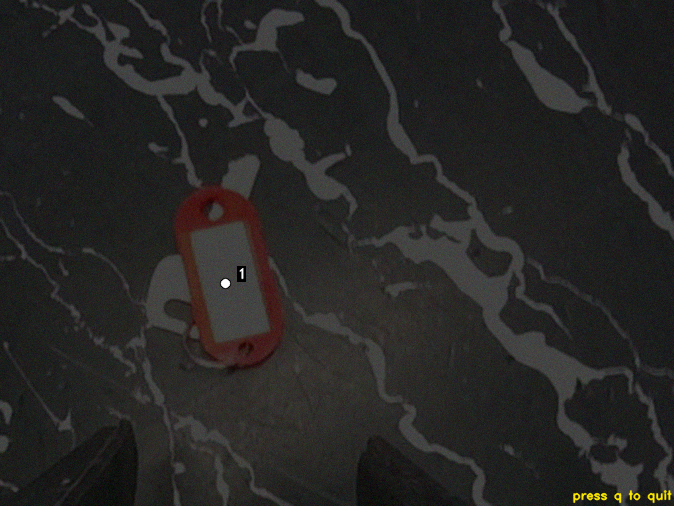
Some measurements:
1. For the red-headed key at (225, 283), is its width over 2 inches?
No.
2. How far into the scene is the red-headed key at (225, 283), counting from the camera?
7.8 inches.
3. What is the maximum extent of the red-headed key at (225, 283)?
1.9 inches.
